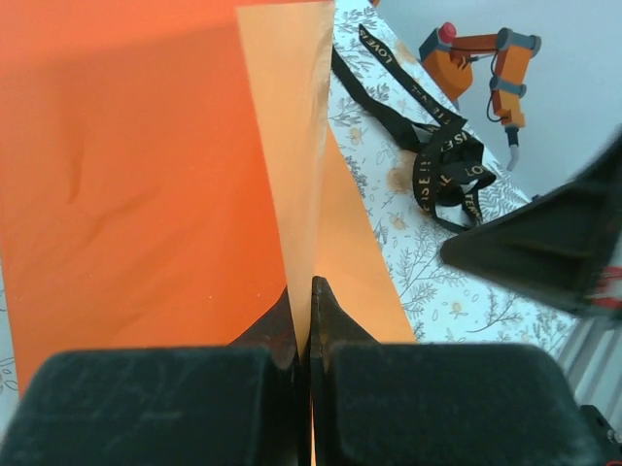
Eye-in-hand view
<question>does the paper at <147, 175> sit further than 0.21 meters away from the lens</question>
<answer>yes</answer>
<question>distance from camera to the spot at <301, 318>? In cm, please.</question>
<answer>about 9.7 centimeters</answer>
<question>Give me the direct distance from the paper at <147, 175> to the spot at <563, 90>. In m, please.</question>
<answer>about 0.481 meters</answer>
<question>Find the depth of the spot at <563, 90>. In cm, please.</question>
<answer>about 45.6 centimeters</answer>
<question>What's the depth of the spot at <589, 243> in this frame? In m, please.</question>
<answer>about 0.192 meters</answer>
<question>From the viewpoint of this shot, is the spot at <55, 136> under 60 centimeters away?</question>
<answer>yes</answer>
